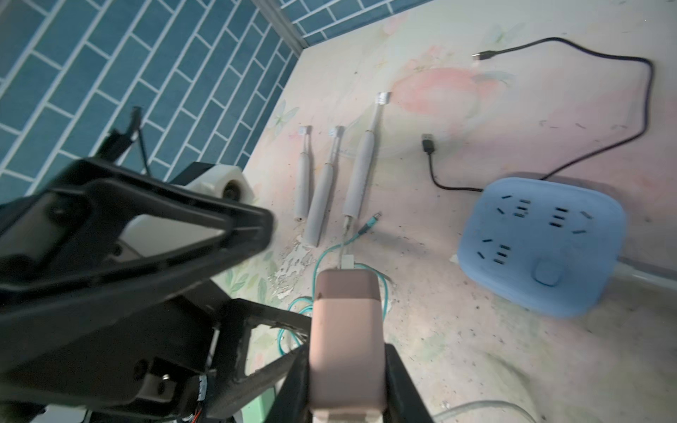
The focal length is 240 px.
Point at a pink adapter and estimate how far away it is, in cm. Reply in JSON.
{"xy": [346, 311], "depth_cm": 8.1}
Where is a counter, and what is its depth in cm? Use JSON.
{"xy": [476, 348], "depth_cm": 21.4}
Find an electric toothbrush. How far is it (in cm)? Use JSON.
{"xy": [359, 175], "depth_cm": 35.9}
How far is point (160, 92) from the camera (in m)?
0.517
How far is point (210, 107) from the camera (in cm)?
59.0
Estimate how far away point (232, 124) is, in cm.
63.5
